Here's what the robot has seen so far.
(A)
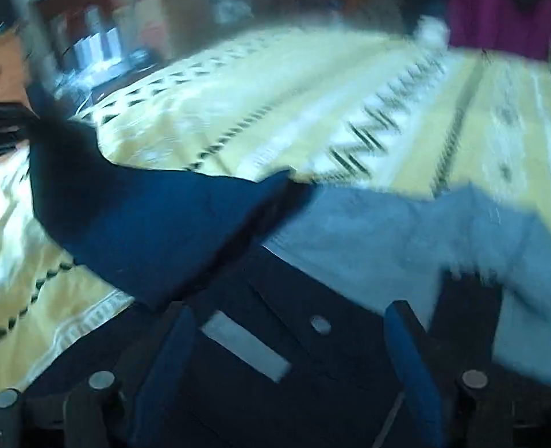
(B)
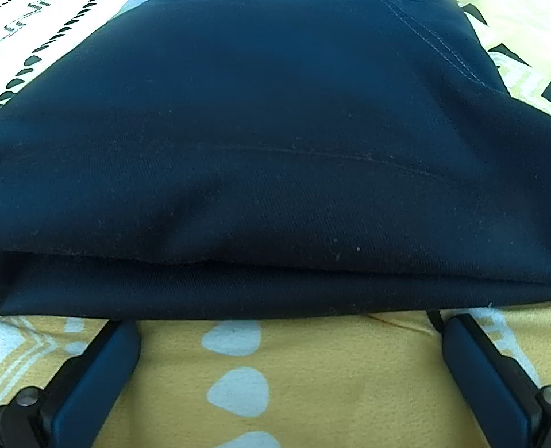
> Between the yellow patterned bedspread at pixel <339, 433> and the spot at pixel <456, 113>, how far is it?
Roughly 11.6 cm in a straight line.
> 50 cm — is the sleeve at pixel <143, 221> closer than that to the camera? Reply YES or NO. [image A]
YES.
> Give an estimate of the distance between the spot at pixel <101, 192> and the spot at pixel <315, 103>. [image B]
7.0 cm or so.
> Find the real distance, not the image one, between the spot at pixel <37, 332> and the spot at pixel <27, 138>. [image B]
I get 6.4 cm.
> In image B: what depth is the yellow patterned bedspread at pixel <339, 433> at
Estimated at 8.0 cm.
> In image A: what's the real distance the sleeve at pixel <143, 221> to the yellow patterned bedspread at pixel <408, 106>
Best guess: 47.8 cm.
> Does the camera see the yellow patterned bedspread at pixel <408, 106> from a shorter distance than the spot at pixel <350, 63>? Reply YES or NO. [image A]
YES.
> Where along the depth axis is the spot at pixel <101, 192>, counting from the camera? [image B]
It's about 7.9 cm away.
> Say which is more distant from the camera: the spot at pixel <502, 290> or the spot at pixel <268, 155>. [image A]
That would be the spot at pixel <268, 155>.
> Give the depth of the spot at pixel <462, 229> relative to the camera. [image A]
Approximately 34.1 cm.
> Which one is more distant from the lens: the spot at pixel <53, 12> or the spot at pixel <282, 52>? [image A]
The spot at pixel <53, 12>, it's more distant.
